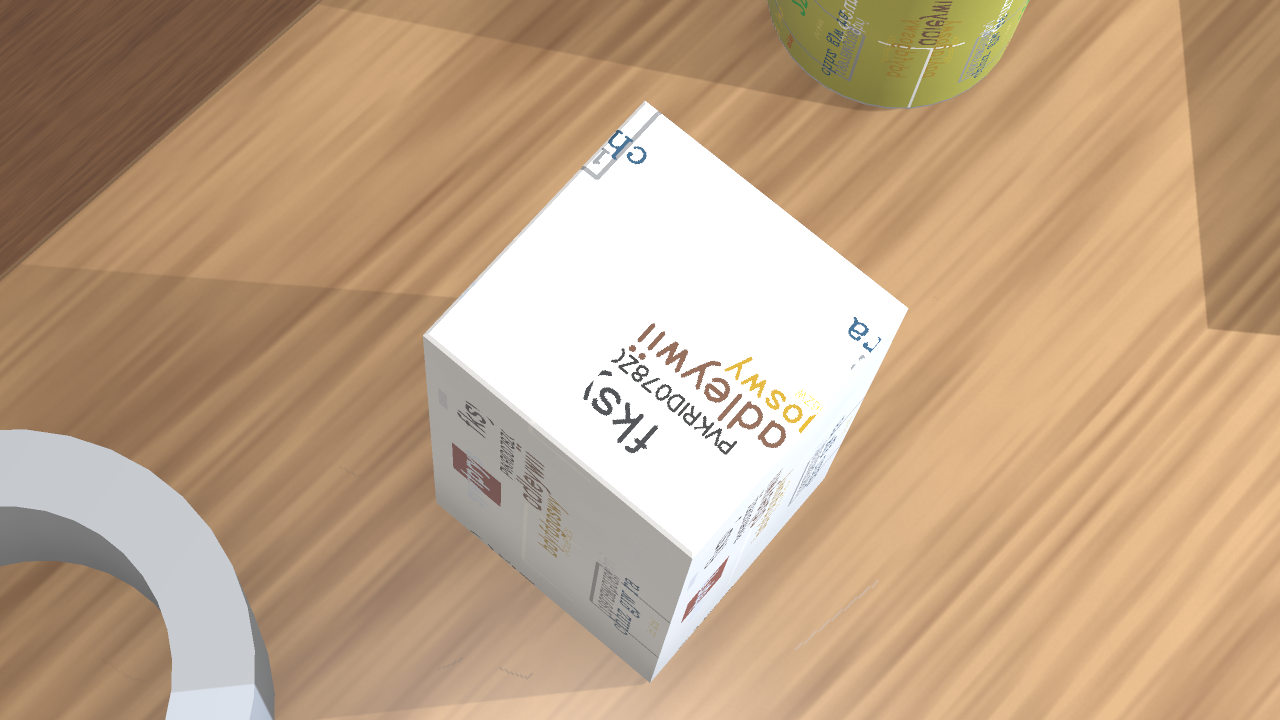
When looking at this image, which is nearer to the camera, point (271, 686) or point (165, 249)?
point (271, 686)

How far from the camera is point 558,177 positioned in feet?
1.899

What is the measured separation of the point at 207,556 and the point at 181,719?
0.116 ft

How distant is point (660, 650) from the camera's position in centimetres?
50.3

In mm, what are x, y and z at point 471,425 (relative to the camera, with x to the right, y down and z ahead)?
(-34, 13, 464)

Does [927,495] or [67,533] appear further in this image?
[927,495]

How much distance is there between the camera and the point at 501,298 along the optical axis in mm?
439

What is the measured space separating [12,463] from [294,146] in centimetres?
12.2

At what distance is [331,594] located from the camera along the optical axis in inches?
21.26

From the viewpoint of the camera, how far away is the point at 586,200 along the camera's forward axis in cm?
44.6

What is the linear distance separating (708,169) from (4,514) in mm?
175

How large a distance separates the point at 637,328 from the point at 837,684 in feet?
0.459

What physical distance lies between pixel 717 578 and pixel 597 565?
3.0 cm

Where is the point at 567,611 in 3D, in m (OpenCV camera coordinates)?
(-0.017, 0.059, 0.539)

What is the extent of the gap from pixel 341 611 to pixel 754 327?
15.1cm

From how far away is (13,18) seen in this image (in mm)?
1404

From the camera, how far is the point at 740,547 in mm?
493

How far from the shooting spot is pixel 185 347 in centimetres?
55.8

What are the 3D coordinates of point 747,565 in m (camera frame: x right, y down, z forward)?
(0.026, 0.049, 0.541)

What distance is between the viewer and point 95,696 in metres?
0.529

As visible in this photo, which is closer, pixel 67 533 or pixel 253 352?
pixel 67 533
